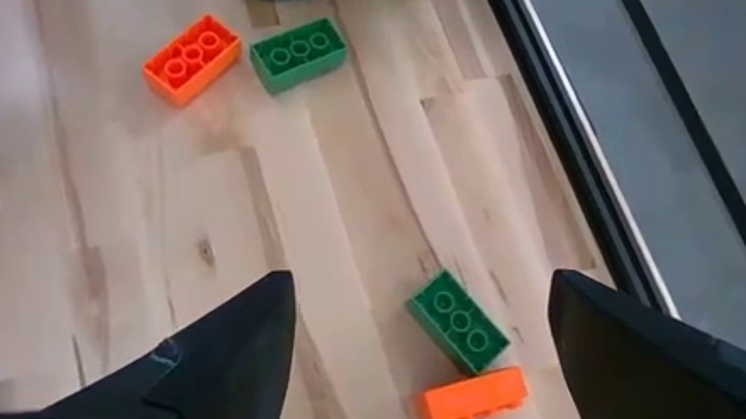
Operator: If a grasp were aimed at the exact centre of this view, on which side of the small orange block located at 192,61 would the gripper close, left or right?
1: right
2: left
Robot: 1
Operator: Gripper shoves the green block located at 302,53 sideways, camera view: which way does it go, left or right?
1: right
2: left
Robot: 2
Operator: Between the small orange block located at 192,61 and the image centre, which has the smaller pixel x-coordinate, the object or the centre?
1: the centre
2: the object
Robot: 2
